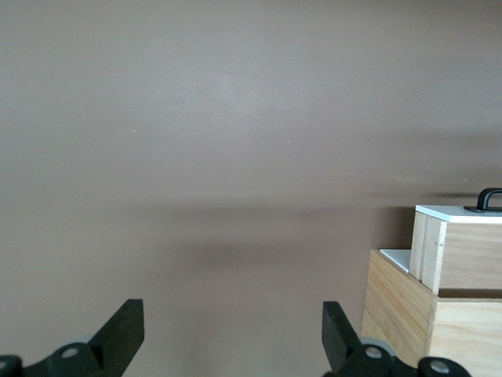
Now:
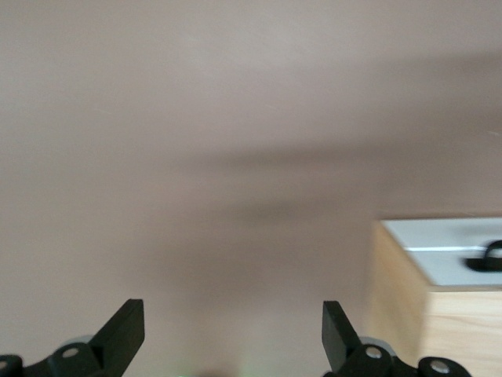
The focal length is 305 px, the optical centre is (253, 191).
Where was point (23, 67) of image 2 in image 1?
[60, 80]
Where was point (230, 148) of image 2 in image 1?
[248, 174]
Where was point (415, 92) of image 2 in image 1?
[405, 140]
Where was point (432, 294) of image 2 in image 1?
[437, 304]
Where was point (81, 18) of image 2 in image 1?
[126, 45]
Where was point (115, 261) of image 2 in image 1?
[116, 279]
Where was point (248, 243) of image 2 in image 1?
[254, 265]
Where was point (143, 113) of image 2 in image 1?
[170, 134]
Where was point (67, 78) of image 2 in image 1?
[101, 96]
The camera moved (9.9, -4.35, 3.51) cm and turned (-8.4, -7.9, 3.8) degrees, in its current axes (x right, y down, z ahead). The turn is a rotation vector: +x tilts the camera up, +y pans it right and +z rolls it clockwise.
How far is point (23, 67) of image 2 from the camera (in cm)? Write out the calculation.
In image 1: (60, 80)
Lens distortion: small
Corrected for the turn = (60, 80) rotated by (8.4, 7.9, -3.8) degrees = (97, 49)
Disparity in x = 97 - 23 = 74 px
Pixels from centre = 97 - 253 = -156 px
Depth = (focal length × move right - pixels from centre × move ahead) / disparity = (305 × 9.9 - (-156) × 3.51) / 74 = (3019.5 - (-547.56)) / 74 = 3567.06 / 74 = 48.2 cm
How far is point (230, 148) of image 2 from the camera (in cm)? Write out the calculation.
In image 1: (248, 174)
Lens distortion: small
Corrected for the turn = (248, 174) rotated by (8.4, 7.9, -3.8) degrees = (288, 127)
Disparity in x = 288 - 230 = 58 px
Pixels from centre = 288 - 253 = 35 px
Depth = (focal length × move right - pixels from centre × move ahead) / disparity = (305 × 9.9 - 35 × 3.51) / 58 = (3019.5 - 122.85) / 58 = 2896.65 / 58 = 49.9 cm
